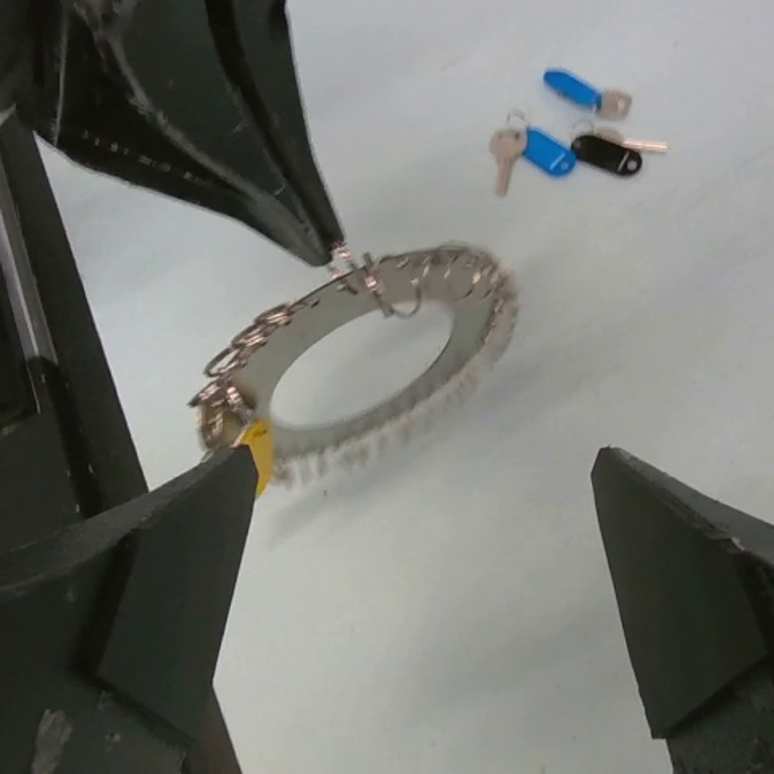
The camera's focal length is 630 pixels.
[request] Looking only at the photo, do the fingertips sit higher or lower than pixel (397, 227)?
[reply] The fingertips are lower in the photo.
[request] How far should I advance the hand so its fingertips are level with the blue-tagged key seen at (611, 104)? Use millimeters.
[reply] Around 342 millimeters forward.
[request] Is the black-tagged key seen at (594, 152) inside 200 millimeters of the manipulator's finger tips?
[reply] nope
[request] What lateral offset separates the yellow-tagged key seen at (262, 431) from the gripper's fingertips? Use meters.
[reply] My estimate is 0.060 meters left.
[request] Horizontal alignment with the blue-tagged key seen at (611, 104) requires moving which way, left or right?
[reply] My answer: right.
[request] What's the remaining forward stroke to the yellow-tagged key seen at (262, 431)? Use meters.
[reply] About 0.053 meters along the axis.
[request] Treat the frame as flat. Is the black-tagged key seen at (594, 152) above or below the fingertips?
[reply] The black-tagged key seen at (594, 152) appears above the fingertips in the frame.
